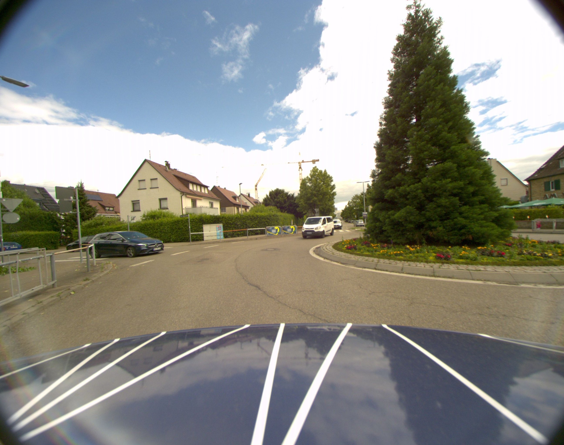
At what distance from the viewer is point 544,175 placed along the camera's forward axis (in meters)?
28.3

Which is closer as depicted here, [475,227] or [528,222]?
[475,227]

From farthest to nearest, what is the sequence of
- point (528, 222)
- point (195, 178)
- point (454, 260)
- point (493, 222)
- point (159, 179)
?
point (195, 178) → point (159, 179) → point (528, 222) → point (493, 222) → point (454, 260)

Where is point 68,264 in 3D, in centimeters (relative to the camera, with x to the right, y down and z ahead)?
(-1172, 215, 1082)

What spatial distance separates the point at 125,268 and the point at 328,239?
1356 cm

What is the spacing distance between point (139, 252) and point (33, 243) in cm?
2489

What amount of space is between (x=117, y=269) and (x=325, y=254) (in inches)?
367

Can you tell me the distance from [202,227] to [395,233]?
17.6 meters

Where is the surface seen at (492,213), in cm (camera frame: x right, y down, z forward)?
(884, -48, 834)

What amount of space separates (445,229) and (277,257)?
716 cm

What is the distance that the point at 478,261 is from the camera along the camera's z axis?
20.7ft

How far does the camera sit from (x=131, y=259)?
1104 centimetres

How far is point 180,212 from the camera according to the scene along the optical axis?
1026 inches

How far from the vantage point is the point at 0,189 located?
7612mm

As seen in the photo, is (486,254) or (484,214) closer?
(486,254)

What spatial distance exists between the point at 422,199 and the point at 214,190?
41024mm

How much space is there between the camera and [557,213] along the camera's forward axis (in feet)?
53.6

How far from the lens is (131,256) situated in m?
11.1

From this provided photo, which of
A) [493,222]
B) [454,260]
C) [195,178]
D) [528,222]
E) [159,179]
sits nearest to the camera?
[454,260]

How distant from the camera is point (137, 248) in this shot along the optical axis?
10996 millimetres

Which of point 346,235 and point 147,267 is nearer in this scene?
point 147,267

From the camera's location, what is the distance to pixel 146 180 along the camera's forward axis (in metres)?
26.8

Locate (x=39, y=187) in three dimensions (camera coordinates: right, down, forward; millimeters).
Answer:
(-51844, -7919, 42134)
